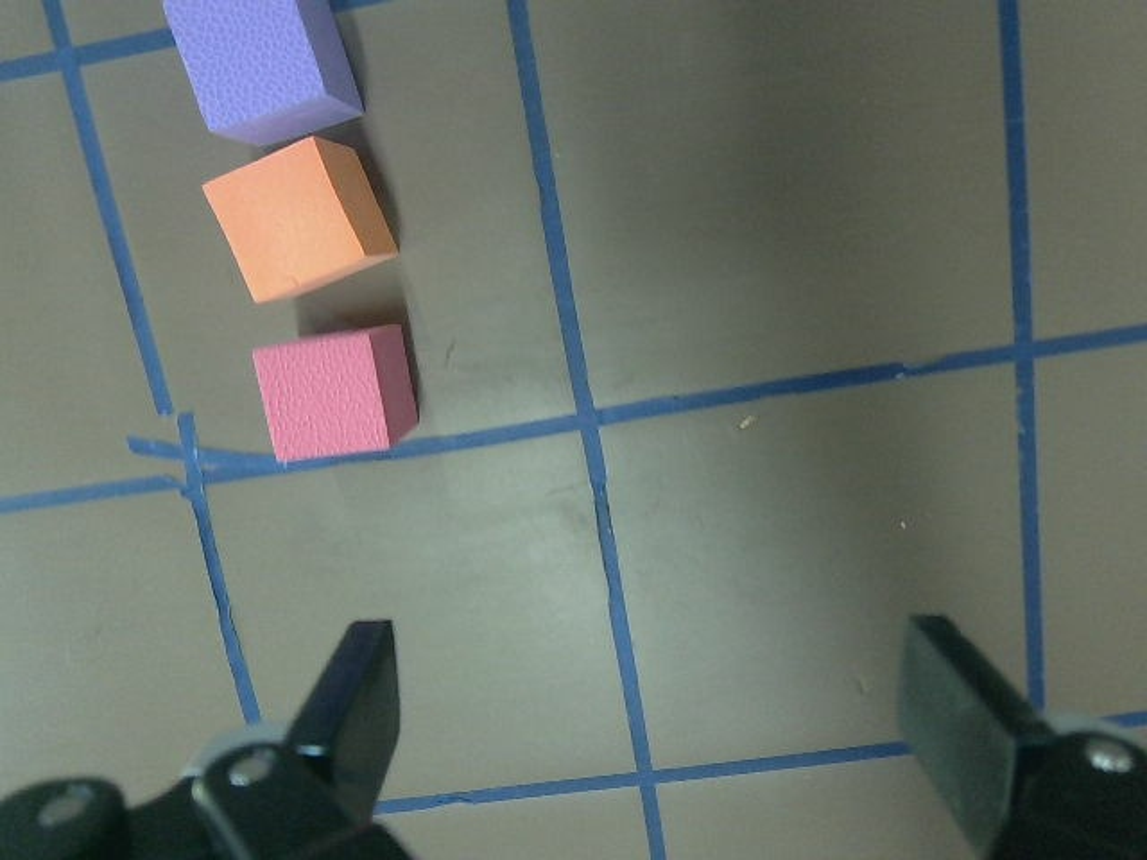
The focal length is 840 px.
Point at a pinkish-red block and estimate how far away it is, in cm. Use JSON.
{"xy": [336, 389], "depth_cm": 41.4}
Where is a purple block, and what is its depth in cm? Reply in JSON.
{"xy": [269, 67], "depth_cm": 37.3}
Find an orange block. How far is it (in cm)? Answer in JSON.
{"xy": [300, 215], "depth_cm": 39.3}
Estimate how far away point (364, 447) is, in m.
0.42
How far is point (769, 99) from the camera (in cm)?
42.8
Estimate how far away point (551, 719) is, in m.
0.52
